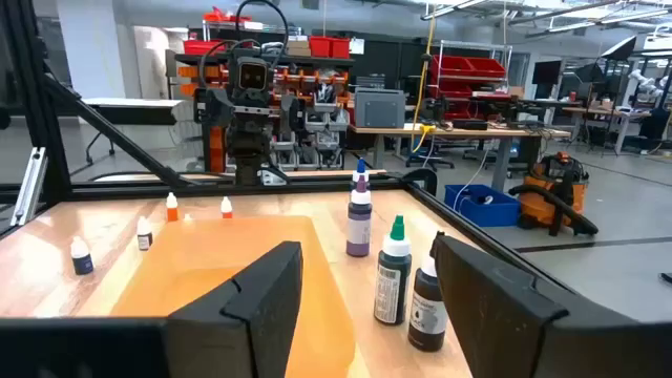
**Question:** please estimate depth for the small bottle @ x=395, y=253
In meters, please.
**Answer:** That's 0.338 meters.

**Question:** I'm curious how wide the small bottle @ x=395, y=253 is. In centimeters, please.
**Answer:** The small bottle @ x=395, y=253: about 3.3 centimeters.

